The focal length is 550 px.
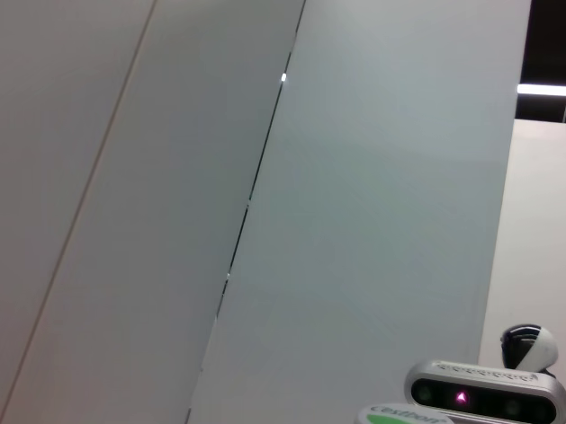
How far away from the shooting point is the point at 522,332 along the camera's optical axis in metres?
1.936

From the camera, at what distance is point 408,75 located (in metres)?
0.926

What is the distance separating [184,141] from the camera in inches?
27.24

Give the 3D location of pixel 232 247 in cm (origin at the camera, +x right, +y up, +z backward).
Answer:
(-8.3, -5.8, -89.8)

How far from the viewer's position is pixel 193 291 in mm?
791

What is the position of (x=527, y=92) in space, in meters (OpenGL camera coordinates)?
(1.501, 0.733, -3.416)

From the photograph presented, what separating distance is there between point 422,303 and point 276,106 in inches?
16.41

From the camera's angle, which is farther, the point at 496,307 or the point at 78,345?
the point at 496,307

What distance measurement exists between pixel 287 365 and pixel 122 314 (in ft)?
0.994

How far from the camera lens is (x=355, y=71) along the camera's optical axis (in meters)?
0.950

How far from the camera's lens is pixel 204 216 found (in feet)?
2.566

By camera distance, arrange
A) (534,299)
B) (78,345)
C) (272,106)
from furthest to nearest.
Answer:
(534,299)
(272,106)
(78,345)

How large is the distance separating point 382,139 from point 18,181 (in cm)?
59.7

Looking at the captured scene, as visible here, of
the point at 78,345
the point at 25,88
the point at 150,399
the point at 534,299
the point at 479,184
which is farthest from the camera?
the point at 534,299

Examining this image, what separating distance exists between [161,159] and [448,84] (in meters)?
0.508

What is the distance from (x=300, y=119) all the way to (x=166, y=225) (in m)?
0.363

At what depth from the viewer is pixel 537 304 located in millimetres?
2360

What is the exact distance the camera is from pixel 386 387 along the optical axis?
31.24 inches

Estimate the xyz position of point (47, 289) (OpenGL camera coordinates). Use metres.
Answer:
(-0.217, -0.072, -0.507)

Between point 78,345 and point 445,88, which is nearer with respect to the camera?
point 78,345

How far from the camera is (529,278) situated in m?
2.407

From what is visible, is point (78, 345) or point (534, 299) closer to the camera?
point (78, 345)

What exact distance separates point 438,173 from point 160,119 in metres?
0.452
